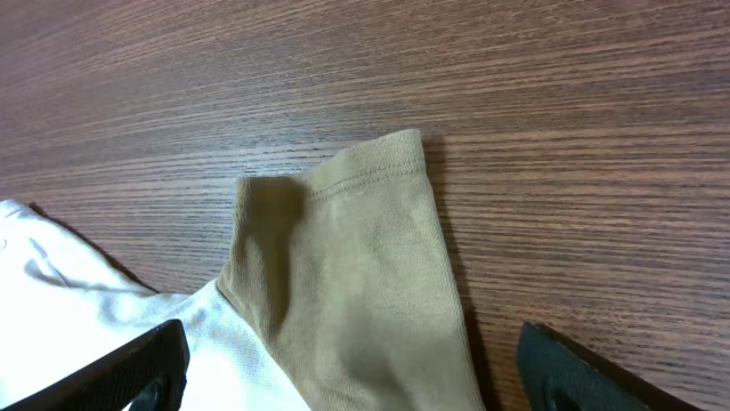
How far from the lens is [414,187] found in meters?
0.119

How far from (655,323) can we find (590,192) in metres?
0.037

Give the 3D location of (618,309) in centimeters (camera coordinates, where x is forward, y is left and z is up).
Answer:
(9.7, -6.8, -2.8)

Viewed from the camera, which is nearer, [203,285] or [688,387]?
[688,387]

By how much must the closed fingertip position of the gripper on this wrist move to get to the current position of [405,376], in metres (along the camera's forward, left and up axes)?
(0.023, -0.014, -0.020)

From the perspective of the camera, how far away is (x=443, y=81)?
0.407ft

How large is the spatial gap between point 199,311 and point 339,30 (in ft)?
0.403

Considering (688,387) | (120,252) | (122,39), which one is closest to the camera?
(688,387)

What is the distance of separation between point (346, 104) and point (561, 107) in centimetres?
7.2

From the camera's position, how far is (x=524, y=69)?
4.48 inches

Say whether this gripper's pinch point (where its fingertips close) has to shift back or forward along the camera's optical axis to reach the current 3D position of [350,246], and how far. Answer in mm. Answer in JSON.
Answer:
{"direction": "forward", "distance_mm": 36}

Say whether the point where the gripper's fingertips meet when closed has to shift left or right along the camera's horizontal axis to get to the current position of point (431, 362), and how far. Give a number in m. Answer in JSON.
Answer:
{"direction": "right", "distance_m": 0.022}

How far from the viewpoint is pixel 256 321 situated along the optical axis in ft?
0.440

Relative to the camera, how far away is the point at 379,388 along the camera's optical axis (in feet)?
0.391

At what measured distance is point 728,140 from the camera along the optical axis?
3.61 inches

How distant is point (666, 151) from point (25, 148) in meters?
0.326

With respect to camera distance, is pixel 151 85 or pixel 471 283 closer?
pixel 471 283

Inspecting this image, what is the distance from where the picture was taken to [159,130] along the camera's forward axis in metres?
0.182

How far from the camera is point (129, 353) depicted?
7.2 cm

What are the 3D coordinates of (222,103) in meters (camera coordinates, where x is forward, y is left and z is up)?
(0.166, 0.062, 0.045)

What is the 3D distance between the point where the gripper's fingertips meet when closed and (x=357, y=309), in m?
0.033

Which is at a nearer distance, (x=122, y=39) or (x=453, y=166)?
(x=453, y=166)

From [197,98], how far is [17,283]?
0.149 m

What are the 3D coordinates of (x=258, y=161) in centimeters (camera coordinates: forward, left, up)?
(15.3, 4.3, 1.8)

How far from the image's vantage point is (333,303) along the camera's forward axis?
0.131m

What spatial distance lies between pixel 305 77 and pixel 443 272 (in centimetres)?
9.3

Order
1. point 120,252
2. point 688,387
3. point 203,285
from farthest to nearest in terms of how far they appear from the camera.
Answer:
point 120,252 > point 203,285 > point 688,387
